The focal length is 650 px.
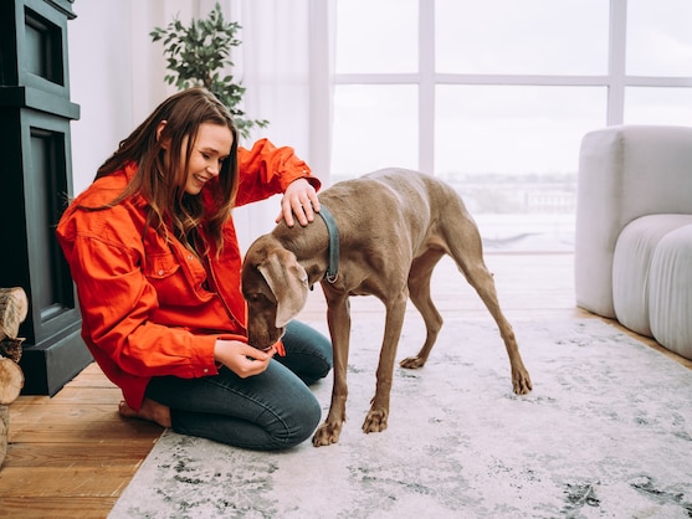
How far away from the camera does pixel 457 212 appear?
226cm

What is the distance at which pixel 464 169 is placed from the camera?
20.1 ft

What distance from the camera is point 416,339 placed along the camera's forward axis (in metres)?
2.88

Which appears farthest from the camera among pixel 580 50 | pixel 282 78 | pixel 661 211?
pixel 580 50

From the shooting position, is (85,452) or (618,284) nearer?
(85,452)

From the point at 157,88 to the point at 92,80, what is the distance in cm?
139

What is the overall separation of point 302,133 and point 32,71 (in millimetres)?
2820

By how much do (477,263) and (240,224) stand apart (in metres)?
2.92

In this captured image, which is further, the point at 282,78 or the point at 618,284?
the point at 282,78

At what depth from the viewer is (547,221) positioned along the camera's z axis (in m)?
6.36

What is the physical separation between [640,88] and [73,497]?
579cm

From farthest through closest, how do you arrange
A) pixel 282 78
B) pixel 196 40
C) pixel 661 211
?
pixel 282 78 > pixel 196 40 > pixel 661 211

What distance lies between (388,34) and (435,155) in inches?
44.2

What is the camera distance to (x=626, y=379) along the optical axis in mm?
2319

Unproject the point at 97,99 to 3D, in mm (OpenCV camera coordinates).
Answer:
(-1354, -870, 3512)

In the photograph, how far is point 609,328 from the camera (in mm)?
3030

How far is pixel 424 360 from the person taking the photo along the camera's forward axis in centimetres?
249

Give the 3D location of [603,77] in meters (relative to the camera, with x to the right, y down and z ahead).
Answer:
(2.26, -1.60, 5.69)

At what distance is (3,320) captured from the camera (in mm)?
1767

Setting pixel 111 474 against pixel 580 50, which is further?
pixel 580 50

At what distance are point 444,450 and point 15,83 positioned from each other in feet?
5.70

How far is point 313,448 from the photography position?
5.81 ft

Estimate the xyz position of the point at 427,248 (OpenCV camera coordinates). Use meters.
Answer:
(0.29, -0.04, 2.31)
